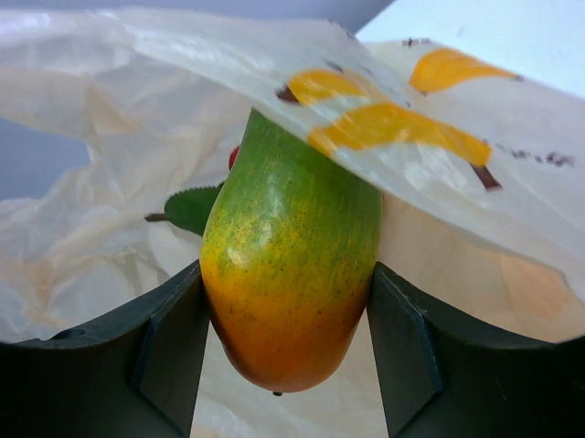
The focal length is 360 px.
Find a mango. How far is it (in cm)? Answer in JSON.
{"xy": [288, 265], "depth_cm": 10.6}
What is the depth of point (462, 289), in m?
0.198
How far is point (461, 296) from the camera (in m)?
0.196
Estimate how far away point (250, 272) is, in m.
0.107
